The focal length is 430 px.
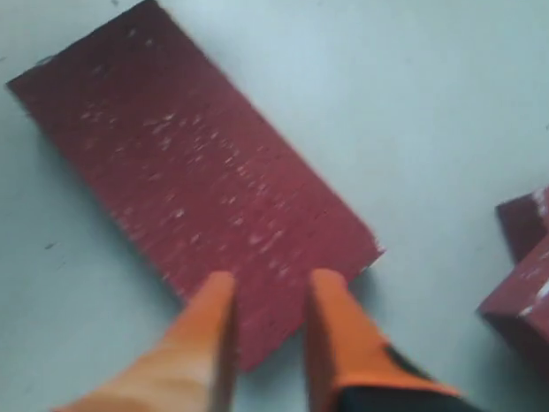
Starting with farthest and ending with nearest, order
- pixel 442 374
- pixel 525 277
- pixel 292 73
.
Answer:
pixel 292 73 > pixel 442 374 > pixel 525 277

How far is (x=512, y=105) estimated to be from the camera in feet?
1.13

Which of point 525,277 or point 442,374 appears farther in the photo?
point 442,374

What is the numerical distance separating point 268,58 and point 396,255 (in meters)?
0.18

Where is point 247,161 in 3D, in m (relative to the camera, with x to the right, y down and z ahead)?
(-0.017, -0.029, 0.280)

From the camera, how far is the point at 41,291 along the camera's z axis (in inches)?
11.83

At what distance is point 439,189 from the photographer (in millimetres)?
327

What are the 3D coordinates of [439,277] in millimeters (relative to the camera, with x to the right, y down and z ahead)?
(117, 50, 313)

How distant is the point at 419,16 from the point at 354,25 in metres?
0.06

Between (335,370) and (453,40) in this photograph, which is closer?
(335,370)

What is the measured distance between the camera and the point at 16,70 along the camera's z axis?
336 millimetres

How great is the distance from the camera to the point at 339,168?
0.33 meters

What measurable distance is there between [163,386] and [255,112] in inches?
9.43

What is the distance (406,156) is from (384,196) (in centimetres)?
3.7

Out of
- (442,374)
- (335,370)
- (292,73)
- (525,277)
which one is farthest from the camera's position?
(292,73)

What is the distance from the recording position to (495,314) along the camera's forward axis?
0.25 metres

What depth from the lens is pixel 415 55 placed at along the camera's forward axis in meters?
0.35

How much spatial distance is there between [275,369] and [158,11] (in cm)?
27.5

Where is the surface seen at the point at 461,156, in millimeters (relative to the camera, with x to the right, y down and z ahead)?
(144, -38, 334)

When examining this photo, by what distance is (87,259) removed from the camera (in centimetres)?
30.6

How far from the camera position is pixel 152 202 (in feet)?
0.90

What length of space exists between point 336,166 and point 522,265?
0.448ft

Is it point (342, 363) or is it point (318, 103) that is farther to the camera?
point (318, 103)
